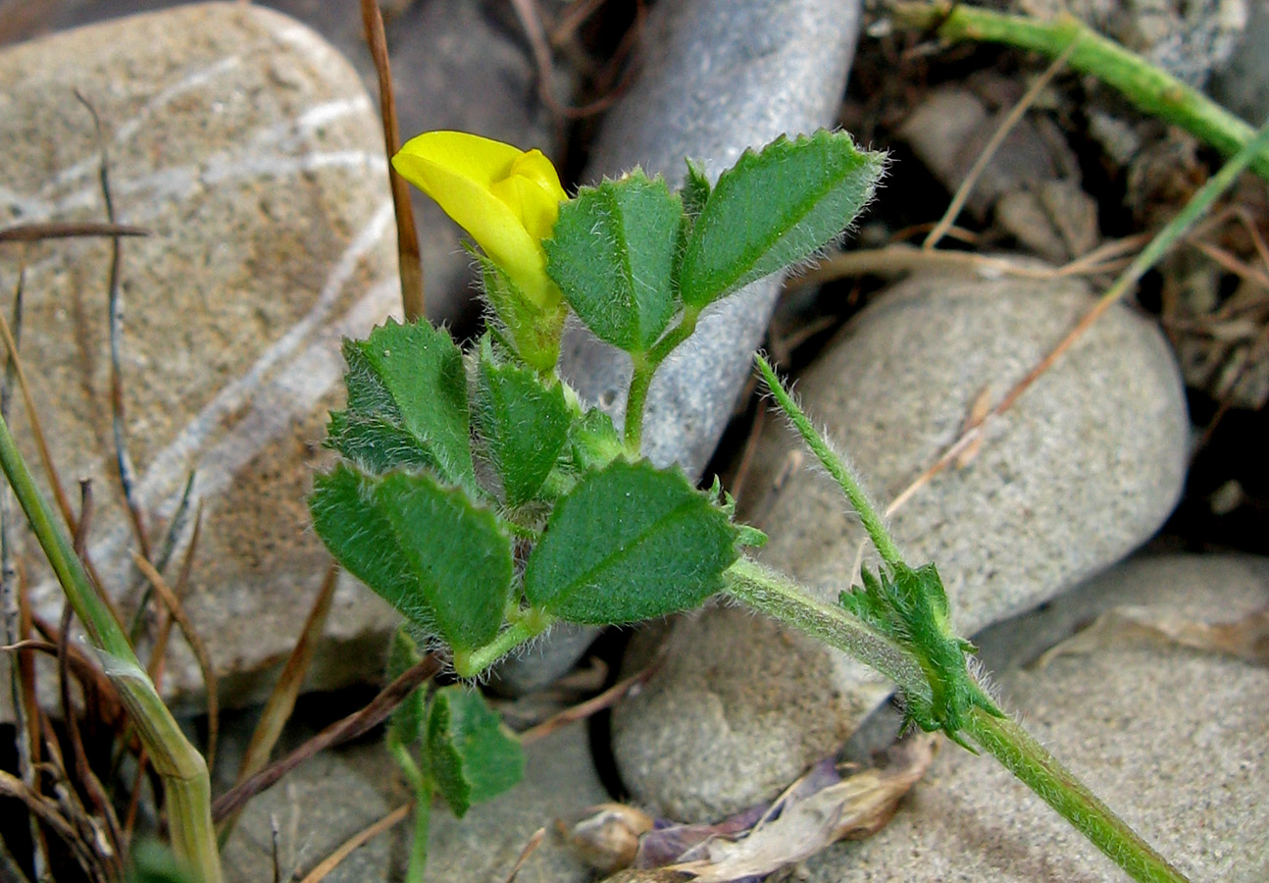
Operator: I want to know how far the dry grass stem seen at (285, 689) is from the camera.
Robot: 110 mm
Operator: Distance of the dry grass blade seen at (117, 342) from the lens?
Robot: 117 mm
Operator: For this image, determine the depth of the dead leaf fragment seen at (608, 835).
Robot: 110 mm
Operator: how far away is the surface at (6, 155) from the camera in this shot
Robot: 132 mm
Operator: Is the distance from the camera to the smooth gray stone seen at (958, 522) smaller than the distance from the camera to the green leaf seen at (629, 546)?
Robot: No
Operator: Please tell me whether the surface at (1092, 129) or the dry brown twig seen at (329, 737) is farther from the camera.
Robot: The surface at (1092, 129)
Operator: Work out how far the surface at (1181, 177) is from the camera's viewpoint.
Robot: 144 mm
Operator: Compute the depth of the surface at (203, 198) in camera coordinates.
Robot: 129 mm
